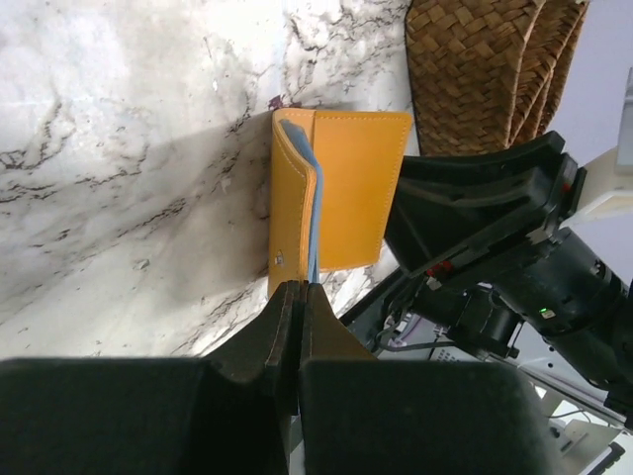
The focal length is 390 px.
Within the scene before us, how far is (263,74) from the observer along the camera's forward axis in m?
0.176

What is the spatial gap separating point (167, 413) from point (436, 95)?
307mm

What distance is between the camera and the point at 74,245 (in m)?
0.136

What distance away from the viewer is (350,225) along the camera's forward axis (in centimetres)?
24.1

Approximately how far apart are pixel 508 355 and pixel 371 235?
1.024 ft

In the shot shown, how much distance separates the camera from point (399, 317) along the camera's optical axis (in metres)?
0.512

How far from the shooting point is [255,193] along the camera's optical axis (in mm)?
204

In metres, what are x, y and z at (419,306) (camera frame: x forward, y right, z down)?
(0.535, 0.138, 0.088)

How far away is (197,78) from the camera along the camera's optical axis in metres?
0.149

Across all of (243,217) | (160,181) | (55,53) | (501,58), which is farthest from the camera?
(501,58)

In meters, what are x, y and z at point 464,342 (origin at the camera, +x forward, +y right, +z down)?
(0.488, 0.182, 0.127)

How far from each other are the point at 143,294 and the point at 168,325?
0.089 ft

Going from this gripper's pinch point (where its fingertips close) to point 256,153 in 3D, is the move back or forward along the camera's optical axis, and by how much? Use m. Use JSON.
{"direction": "forward", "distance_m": 0.044}

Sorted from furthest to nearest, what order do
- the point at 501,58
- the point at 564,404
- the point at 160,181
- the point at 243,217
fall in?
the point at 564,404 > the point at 501,58 > the point at 243,217 > the point at 160,181

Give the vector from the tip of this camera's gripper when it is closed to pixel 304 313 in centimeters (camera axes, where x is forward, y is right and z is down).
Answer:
(-4.2, 0.2, 0.1)

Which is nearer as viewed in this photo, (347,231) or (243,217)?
(243,217)

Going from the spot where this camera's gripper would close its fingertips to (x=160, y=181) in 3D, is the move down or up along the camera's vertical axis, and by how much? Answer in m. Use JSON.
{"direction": "up", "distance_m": 0.043}

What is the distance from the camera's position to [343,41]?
212 mm

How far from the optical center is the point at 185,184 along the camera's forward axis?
165 mm

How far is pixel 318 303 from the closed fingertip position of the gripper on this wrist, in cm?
3.4

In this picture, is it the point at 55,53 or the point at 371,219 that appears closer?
the point at 55,53

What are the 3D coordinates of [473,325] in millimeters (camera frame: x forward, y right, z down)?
(482, 191, 103)

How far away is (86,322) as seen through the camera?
152 mm

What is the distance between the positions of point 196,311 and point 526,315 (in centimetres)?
19.6

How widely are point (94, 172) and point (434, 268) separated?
19.1 centimetres

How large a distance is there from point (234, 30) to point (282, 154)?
0.052 meters
